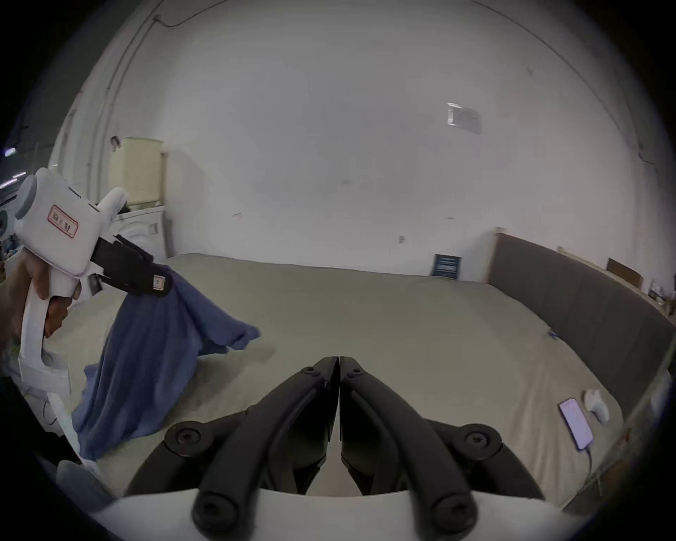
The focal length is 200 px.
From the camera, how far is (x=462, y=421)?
26.0cm

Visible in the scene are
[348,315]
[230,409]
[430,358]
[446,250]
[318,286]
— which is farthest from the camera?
[446,250]

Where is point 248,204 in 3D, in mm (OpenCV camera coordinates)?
(-528, -388, 1057)

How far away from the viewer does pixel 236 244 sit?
3.726 ft

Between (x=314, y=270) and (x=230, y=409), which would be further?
(x=314, y=270)

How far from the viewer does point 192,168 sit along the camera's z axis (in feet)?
3.282

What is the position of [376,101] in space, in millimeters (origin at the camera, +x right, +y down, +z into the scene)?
(210, -918, 820)

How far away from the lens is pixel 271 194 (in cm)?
103.0

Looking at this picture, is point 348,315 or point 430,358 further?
point 348,315

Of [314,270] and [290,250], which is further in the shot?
[290,250]

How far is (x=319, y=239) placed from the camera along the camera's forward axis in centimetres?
108.9

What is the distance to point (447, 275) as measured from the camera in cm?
109.1

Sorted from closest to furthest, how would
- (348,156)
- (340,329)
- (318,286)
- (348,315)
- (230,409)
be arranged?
(230,409)
(340,329)
(348,315)
(318,286)
(348,156)

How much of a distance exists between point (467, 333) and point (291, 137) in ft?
3.963

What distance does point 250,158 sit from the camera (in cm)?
97.1

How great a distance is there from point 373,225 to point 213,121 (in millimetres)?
1242

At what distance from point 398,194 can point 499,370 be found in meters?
0.910

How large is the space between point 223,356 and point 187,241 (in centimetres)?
118.7

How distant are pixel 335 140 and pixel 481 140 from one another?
869mm

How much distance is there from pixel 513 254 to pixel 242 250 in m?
1.538

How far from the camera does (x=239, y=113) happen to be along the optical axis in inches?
34.55

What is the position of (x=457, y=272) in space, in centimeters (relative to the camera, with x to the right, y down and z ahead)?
(72.8, 0.6, 108.0)

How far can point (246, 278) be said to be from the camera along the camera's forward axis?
84.0 centimetres
